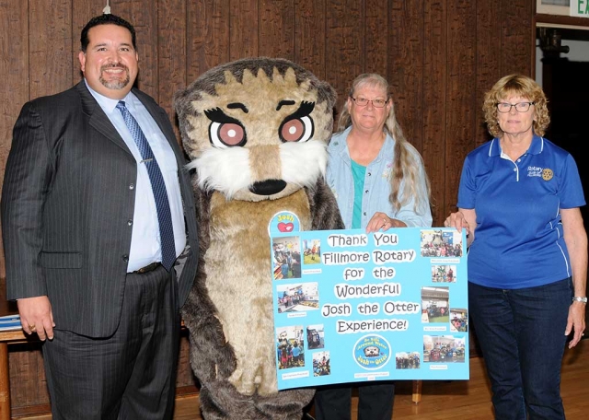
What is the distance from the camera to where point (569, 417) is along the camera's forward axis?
132 inches

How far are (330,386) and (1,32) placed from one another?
207 centimetres

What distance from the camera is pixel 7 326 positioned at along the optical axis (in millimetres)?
2717

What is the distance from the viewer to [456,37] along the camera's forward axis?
3.97 meters

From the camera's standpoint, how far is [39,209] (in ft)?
6.89

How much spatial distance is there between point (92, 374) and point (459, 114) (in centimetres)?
268

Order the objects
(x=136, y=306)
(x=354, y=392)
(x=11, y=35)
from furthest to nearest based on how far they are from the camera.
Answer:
1. (x=354, y=392)
2. (x=11, y=35)
3. (x=136, y=306)

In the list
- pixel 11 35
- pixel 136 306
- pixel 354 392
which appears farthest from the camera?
pixel 354 392

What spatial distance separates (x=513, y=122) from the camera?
245 cm

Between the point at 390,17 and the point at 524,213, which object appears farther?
the point at 390,17

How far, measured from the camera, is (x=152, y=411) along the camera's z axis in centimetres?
241

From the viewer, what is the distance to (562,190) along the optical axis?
244 cm

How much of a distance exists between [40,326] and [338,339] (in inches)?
39.7

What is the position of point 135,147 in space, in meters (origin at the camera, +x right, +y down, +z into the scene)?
(-0.52, -0.20, 2.26)

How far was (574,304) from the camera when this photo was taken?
2488 millimetres

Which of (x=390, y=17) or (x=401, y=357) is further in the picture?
(x=390, y=17)

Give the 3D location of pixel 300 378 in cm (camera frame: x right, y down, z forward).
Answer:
(2, 59, 244)

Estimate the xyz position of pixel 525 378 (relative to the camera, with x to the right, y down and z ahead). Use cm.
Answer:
(83, 61, 250)

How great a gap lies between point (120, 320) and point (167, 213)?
1.24ft

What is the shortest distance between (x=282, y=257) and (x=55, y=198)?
2.51 ft

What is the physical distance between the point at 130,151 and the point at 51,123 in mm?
249

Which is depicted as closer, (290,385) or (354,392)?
(290,385)

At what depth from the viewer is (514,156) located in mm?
2484
